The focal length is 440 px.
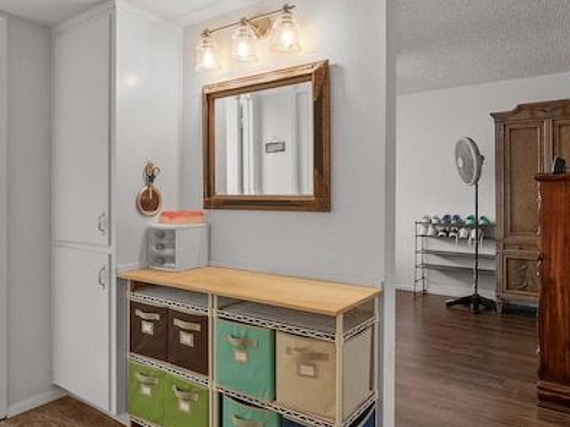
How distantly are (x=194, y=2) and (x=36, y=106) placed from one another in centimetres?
116

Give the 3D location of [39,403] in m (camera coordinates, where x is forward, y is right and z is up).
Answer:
(2.70, -1.48, -1.14)

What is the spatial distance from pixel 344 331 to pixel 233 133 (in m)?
1.29

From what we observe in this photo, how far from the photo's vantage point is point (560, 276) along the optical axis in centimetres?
259

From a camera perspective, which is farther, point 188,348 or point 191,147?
point 191,147

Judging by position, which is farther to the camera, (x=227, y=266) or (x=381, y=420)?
(x=227, y=266)

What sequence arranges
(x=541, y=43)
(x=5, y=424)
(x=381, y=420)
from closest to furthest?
(x=381, y=420)
(x=5, y=424)
(x=541, y=43)

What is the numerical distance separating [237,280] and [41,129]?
1620mm

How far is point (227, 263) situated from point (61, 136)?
4.27 ft

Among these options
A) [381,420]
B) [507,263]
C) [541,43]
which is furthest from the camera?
[507,263]

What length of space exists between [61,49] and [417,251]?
14.5 ft

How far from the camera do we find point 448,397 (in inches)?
108

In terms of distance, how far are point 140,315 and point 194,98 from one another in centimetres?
129

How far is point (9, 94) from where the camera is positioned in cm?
253

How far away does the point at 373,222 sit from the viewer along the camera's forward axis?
2012mm

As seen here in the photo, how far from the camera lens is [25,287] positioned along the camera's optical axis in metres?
2.66

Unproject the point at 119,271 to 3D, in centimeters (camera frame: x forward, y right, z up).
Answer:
(244, -91, -32)

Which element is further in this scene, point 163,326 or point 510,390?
point 510,390

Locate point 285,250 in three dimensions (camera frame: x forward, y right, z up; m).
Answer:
(2.31, 0.00, -0.19)

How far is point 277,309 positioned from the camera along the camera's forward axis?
2.03 m

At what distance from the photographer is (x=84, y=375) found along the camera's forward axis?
8.52 feet

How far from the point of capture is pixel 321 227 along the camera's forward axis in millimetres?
2174

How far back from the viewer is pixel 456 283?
5.37 meters
